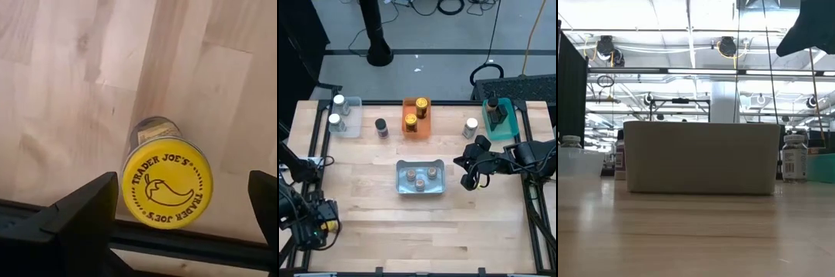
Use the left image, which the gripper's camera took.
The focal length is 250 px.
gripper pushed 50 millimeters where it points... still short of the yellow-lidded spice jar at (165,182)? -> no
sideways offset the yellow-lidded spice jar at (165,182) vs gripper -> 5 millimeters left
